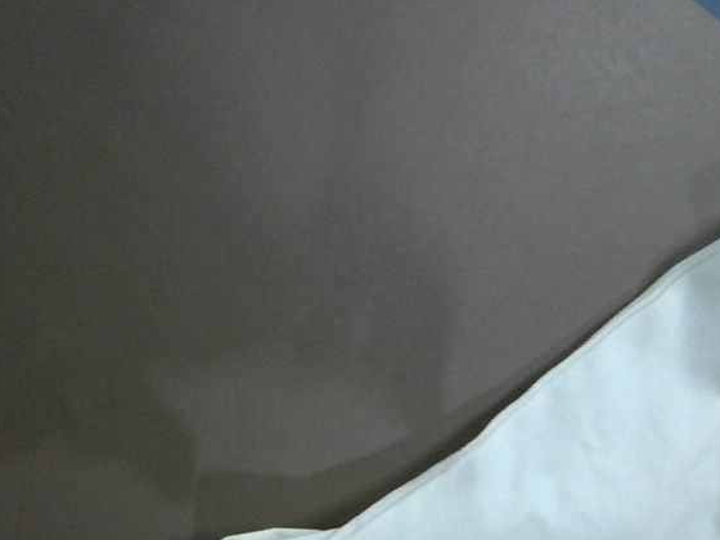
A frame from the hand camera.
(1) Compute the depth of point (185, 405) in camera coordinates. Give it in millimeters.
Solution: 197
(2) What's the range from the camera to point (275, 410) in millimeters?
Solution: 204
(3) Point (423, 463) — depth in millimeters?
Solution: 215
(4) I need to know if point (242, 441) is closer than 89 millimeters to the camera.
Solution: No.
